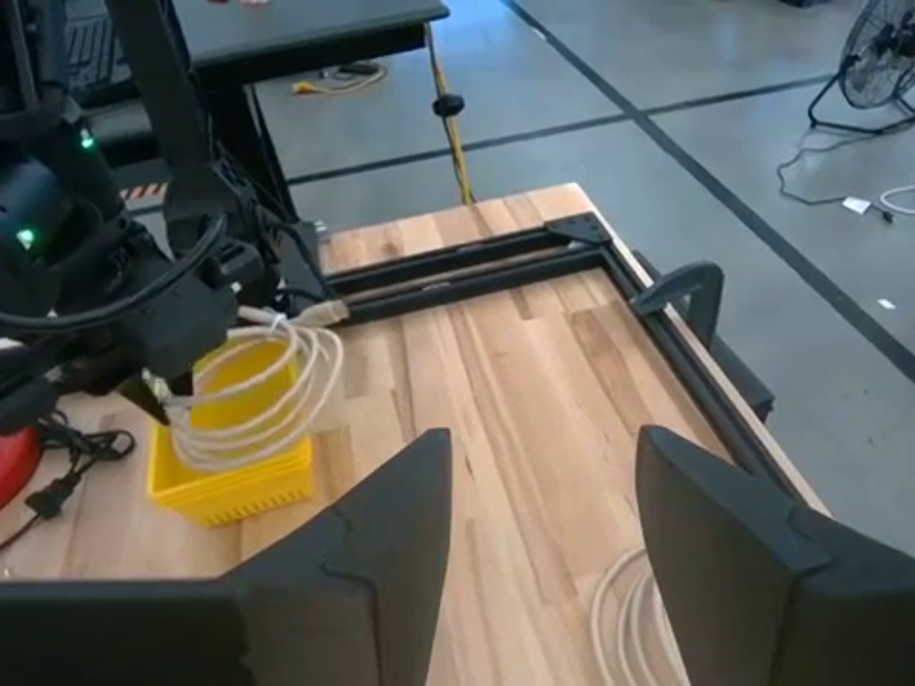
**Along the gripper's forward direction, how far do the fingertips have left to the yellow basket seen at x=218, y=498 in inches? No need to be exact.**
11 inches.

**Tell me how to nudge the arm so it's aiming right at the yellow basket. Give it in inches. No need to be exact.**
Left by 8 inches; down by 8 inches.

